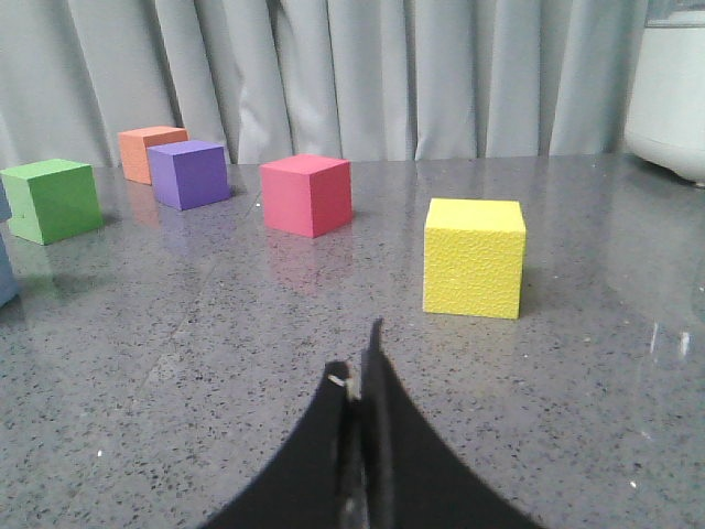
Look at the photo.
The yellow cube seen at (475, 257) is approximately 2.3 inches in width.
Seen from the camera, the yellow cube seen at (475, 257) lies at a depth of 13.1 inches.
